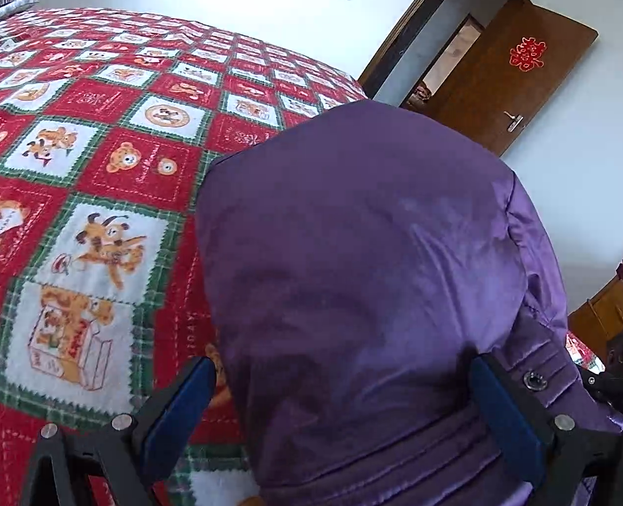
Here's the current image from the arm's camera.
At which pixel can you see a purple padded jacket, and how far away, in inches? (363, 251), 4.0 in
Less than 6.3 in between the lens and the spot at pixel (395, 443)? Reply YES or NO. YES
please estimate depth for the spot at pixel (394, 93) about 144.0 in
